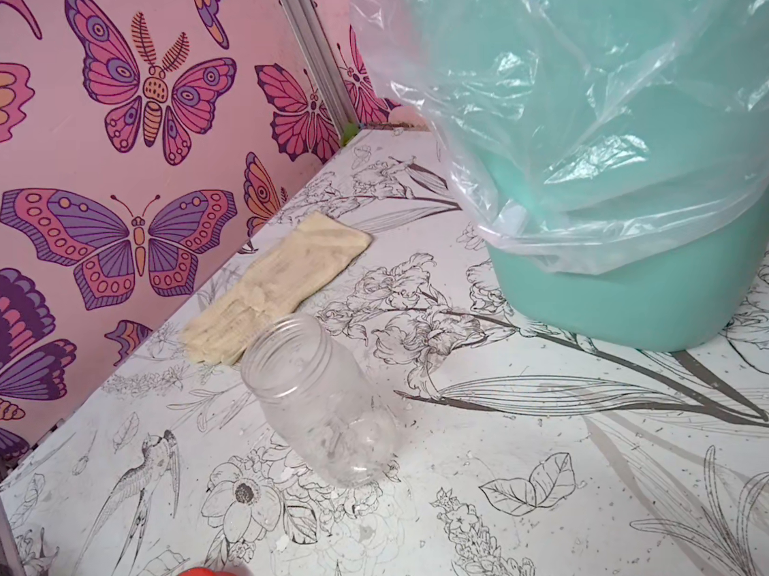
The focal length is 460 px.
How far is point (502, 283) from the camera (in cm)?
38.9
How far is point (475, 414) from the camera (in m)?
0.368
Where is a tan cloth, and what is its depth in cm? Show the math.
Position in the image: (315, 252)
Opposite edges: (191, 358), (345, 226)
Size in the image = √((345 − 191)² + (358 − 226)²) = 203 px
Real size ≈ 24.6 cm
Depth = focal length × real size / size in the image = 460 × 24.6 / 203 = 55.7 cm
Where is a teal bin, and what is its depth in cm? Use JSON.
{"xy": [660, 304], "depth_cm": 30.0}
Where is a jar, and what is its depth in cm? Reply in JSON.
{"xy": [324, 406], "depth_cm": 30.1}
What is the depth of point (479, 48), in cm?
21.0
